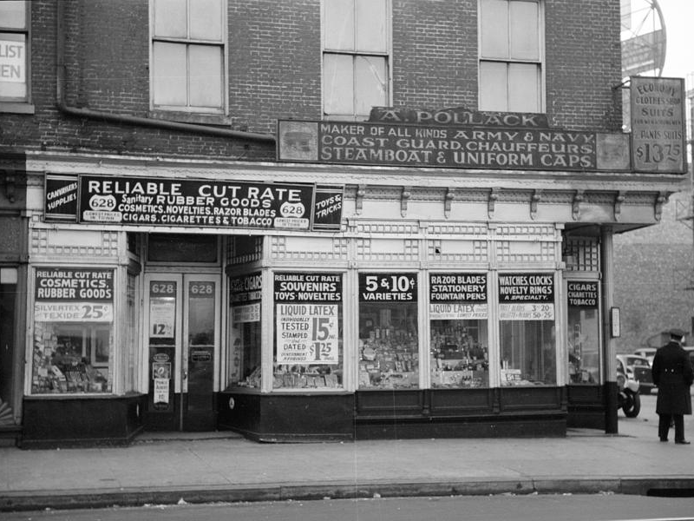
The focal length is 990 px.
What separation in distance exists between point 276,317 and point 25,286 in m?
3.78

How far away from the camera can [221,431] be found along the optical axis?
1664cm

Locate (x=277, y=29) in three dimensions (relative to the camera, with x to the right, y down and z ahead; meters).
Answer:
(-1.14, -3.76, 16.12)

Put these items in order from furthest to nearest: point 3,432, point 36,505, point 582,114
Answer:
point 582,114, point 3,432, point 36,505

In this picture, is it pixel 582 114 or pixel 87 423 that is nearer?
pixel 87 423

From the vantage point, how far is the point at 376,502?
1079 centimetres

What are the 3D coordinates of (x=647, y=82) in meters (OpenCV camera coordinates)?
(5.17, -3.07, 17.00)

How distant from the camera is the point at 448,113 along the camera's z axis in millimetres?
16443

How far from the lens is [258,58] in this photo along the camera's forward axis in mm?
16025

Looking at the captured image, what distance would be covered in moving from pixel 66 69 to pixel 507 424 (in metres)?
9.03

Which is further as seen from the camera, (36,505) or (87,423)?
(87,423)

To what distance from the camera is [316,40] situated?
53.5 ft

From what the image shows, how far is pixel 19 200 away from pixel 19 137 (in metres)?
1.01

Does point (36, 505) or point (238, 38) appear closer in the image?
point (36, 505)

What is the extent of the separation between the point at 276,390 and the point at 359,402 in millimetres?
1362

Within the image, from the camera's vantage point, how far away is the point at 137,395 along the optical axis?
15.8 meters

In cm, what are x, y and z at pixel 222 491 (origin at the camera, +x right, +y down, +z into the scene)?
(-135, 250, 1072)

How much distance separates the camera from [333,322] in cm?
1584

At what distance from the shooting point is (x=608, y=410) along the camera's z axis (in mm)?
17940

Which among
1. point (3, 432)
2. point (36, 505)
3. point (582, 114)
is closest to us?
point (36, 505)

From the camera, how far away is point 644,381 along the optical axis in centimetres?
3952

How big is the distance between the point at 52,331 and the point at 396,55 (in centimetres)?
714

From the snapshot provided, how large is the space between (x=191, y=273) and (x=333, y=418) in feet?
11.7
